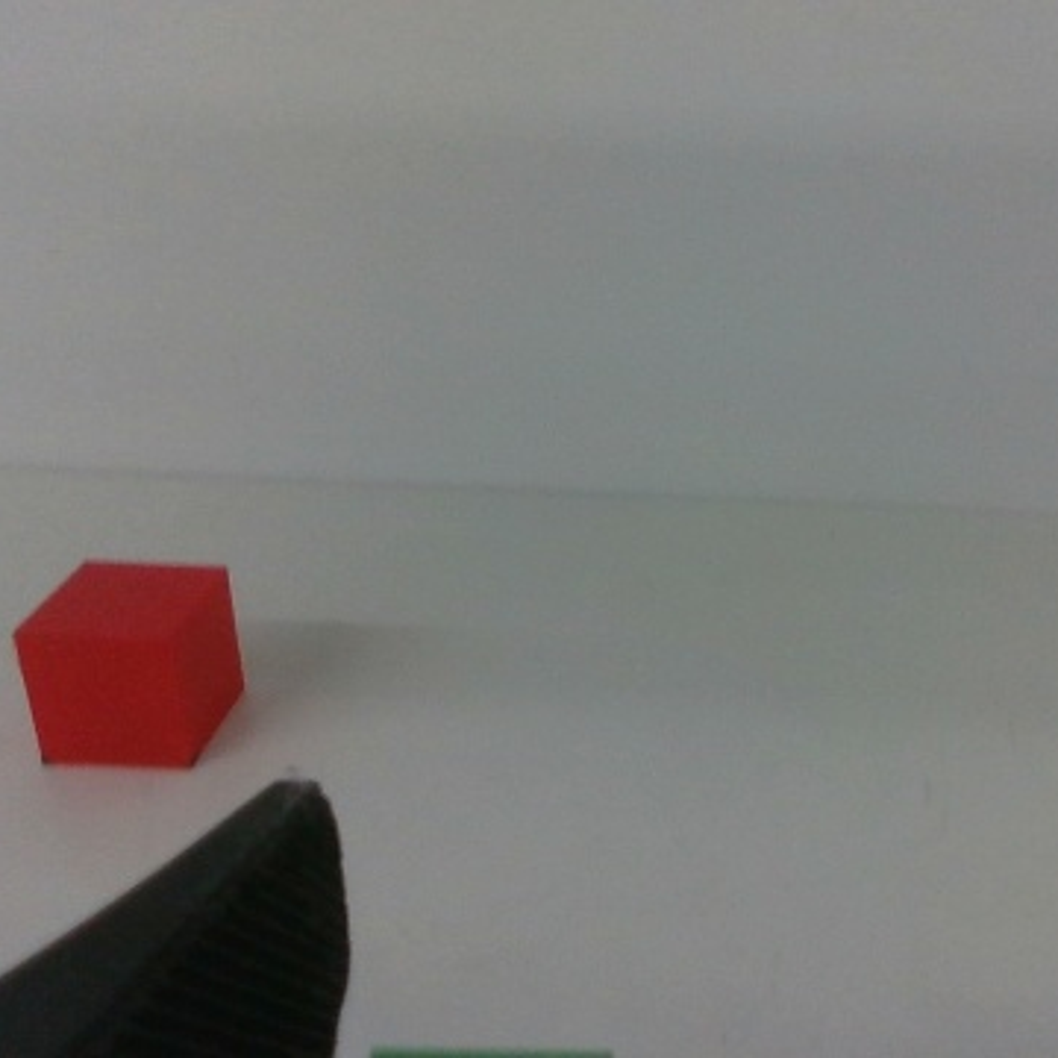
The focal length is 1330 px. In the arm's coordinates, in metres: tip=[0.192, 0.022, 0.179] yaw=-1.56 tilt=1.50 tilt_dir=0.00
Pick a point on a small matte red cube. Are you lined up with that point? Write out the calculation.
Small matte red cube: pixel (127, 665)
Spot straight below the gripper: below the image
Error right in the image ~ -0.174 m
Error up in the image ~ 0.271 m
Image right, in the arm's axes = (cos(yaw), sin(yaw)) = (cos(-1.56), sin(-1.56)) = (0.011, -1.000)
Image up, in the arm's axes = (-sin(yaw), cos(yaw)) = (1.000, 0.011)
Move = error right * image right + error up * image up = -0.174 * (0.011, -1.000) + 0.271 * (1.000, 0.011) = (0.269, 0.177) m
Target = tip + move = (0.192, 0.022) + (0.269, 0.177) = (0.461, 0.199) m
Distance to move = sqrt(0.269**2 + 0.177**2) = 0.322 m
Lined up (within 0.02 m)? 0.322 >= 0.02, so no
